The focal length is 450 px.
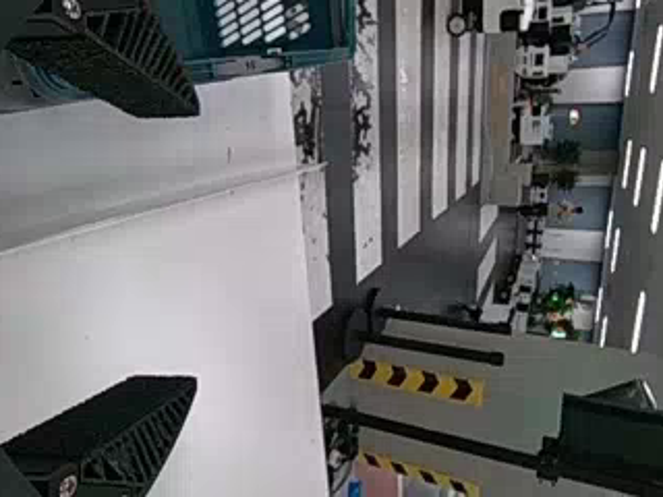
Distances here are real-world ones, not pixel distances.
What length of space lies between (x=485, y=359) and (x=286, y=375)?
191.5 centimetres

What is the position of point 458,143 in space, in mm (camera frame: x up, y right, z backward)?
(1147, 1399, -4821)

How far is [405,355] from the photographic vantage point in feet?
9.12

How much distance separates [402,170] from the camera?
3270 millimetres

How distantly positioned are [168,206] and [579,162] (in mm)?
15277

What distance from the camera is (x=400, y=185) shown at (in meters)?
3.27

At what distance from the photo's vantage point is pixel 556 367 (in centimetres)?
258.6

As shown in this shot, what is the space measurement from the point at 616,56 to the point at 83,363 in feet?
51.09

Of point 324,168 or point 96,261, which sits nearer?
point 96,261

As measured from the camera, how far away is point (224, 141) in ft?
1.65

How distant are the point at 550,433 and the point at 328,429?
1193mm

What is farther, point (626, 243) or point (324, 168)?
point (626, 243)

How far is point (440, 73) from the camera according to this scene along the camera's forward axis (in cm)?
390.8

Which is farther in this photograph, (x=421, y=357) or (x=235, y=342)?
(x=421, y=357)

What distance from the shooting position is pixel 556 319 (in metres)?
10.08

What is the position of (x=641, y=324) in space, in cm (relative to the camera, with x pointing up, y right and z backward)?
(-131.7, 536.1, -733.7)

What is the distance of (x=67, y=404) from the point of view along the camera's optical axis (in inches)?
14.78

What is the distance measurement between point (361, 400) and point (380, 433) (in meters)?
0.23

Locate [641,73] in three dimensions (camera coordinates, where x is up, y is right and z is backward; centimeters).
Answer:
(414.3, 730.6, -995.7)

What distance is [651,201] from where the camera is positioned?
768.6cm

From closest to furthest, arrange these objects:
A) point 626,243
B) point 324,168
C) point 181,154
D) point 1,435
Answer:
point 1,435 < point 181,154 < point 324,168 < point 626,243

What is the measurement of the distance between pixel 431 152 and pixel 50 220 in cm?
383.7

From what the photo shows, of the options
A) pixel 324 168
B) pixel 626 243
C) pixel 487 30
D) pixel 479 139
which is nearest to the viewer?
pixel 324 168
